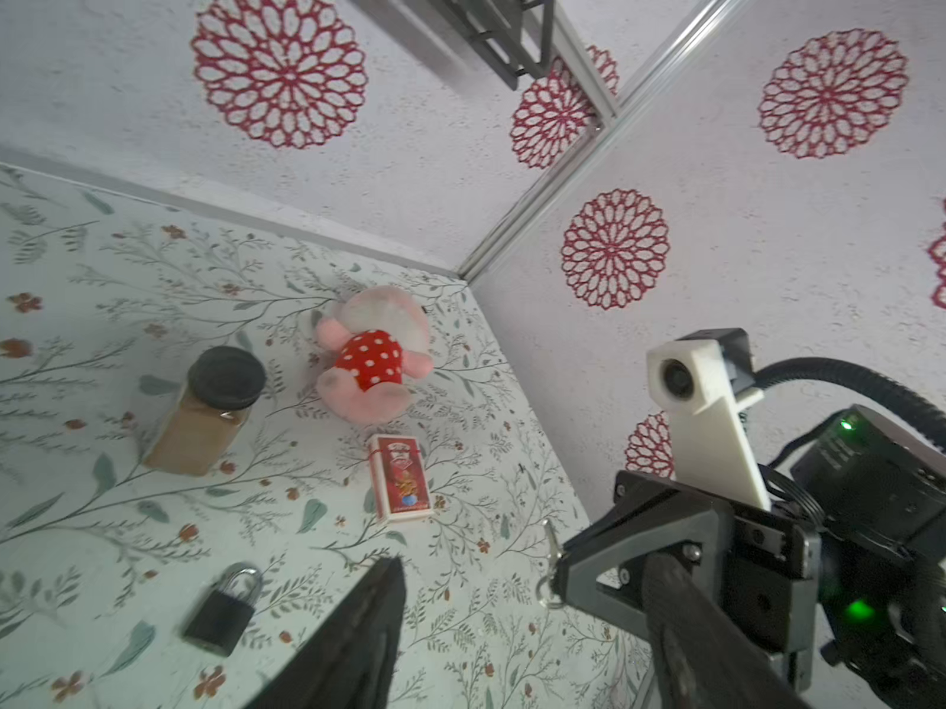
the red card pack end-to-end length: 88mm.
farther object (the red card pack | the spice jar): The red card pack.
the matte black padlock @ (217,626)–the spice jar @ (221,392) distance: 150mm.
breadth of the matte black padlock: 33mm.
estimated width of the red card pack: 56mm.
